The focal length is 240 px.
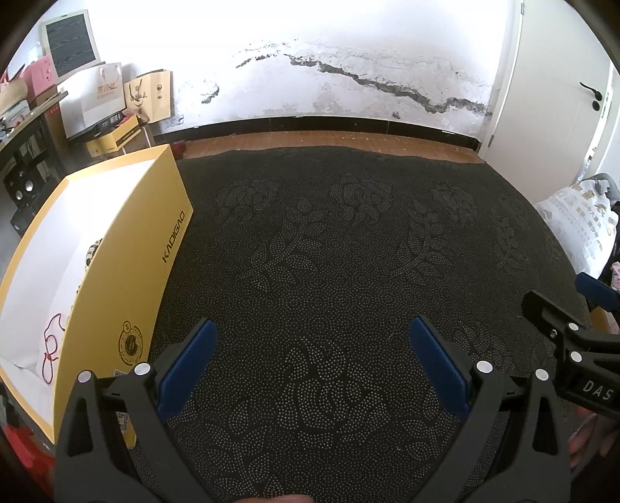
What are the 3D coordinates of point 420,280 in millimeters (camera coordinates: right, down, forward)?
(120, 32, 239)

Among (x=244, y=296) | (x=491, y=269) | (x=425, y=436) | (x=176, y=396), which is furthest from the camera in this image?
(x=491, y=269)

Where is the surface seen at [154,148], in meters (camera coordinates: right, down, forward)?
(-0.179, -0.117, 0.211)

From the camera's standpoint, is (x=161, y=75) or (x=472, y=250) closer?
(x=472, y=250)

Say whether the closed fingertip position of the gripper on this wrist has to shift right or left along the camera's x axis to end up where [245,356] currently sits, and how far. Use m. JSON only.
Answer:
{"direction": "left", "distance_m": 0.057}

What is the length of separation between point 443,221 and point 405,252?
0.097 m

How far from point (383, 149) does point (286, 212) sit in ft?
4.070

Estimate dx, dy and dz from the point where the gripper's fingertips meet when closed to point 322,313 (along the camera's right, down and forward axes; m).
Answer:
(0.011, 0.024, 0.086)

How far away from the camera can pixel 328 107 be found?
1.308 metres

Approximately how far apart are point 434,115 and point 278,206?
5.304ft

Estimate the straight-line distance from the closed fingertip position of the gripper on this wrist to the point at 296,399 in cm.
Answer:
9.5

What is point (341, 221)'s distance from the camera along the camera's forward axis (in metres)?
0.290

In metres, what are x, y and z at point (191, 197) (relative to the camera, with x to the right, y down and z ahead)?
(-0.179, -0.079, 0.319)

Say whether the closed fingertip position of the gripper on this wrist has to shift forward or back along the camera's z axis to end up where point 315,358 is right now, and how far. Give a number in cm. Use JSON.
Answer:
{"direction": "forward", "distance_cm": 5.9}

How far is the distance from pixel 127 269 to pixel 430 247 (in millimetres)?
323

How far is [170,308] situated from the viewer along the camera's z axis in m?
0.211

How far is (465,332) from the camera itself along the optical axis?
19.9 centimetres

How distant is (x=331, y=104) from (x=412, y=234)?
1358 mm

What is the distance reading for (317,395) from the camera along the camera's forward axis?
169 millimetres

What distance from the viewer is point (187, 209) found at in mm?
276

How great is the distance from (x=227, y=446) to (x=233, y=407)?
3.7cm

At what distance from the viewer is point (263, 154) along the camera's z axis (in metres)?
0.391

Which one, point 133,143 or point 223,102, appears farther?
point 223,102

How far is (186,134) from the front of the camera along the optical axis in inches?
53.14

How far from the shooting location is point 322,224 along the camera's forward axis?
28.6 cm

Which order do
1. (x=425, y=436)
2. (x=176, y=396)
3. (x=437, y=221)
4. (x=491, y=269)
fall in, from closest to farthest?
(x=176, y=396) → (x=425, y=436) → (x=491, y=269) → (x=437, y=221)

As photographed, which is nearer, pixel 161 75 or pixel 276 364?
pixel 276 364
